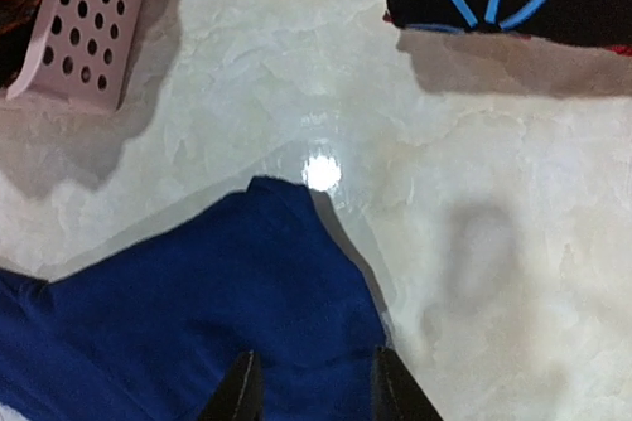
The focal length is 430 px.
Suppose a robot must pull the pink basket at <77, 56>, not push it, so it ends up further off-centre in the image. Which side of the pink basket at <77, 56> should the gripper hold, left or right? left
If the photo were flipped horizontally, which side would the pink basket at <77, 56> be on, right or left? right
If the hand sits mid-frame, which side of it, right or left, has more room to spare because of the navy garment at <111, 354>? right
